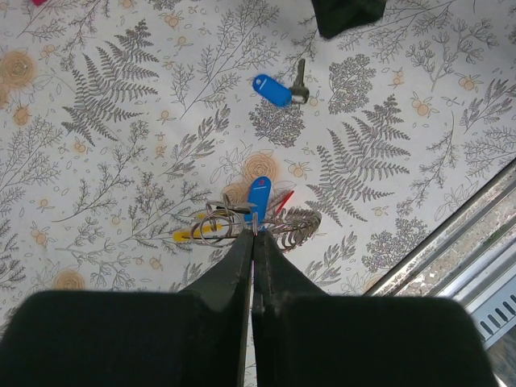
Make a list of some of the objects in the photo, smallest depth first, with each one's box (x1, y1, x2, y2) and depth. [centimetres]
- blue key tag: [244, 177, 272, 226]; 34.0 cm
- blue key tag: [252, 74, 293, 107]; 34.7 cm
- yellow plastic stick: [172, 224, 223, 242]; 35.2 cm
- metal key: [289, 59, 310, 104]; 35.2 cm

